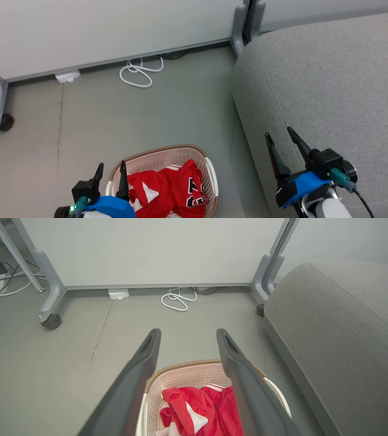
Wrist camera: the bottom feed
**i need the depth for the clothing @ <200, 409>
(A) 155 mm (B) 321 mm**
B

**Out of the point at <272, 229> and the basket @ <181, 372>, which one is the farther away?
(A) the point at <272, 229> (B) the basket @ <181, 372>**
A

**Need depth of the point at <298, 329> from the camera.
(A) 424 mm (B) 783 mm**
A

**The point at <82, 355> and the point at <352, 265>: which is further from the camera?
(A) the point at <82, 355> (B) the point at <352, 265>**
A

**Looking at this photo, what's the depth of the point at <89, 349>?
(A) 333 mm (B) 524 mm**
B

